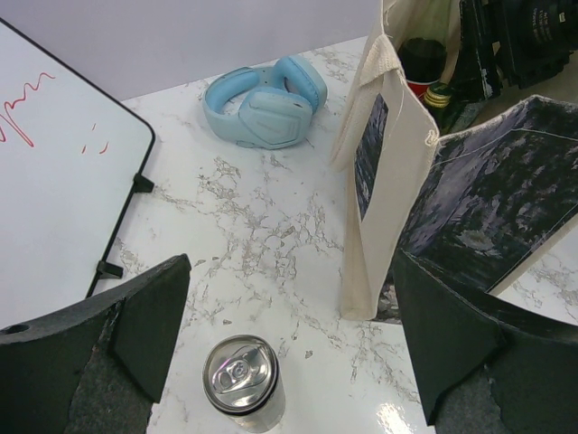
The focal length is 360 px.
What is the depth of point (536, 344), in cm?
6.1
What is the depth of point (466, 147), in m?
0.215
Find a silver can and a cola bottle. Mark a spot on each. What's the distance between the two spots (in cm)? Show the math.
Silver can: at (241, 375), depth ≈ 25.6 cm
Cola bottle: at (422, 53), depth ≈ 40.5 cm
Difference in the image plane ≈ 35.6 cm
Depth difference = 40.5 - 25.6 = 14.9 cm
Straight-line distance = √(difference in the image plane² + depth difference²) = √(35.6² + 14.9²) = 38.6 cm
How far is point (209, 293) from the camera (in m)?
0.445
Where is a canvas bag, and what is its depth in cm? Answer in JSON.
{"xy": [396, 171], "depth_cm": 23.5}
